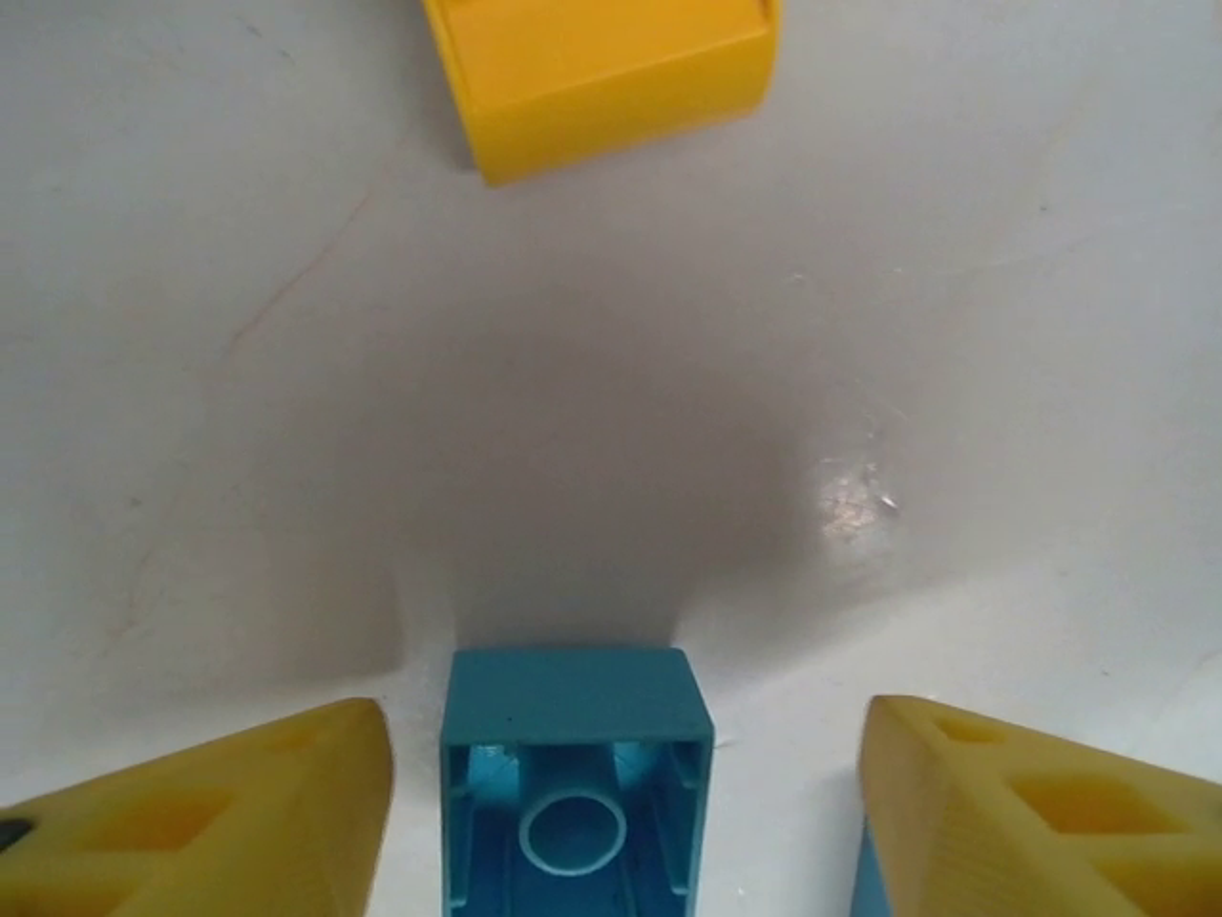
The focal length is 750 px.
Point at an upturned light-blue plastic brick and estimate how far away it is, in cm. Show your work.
Pixel: (575, 767)
Edges: (442, 781), (709, 781)
Size in the image = 709 − 442 = 267 px
Actual size ≈ 3.1 cm
Depth = focal length × actual size / size in the image = 750 × 3.1 / 267 = 8.7 cm
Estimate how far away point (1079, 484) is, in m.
0.11
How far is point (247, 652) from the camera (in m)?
0.10
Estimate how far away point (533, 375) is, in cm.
9.5
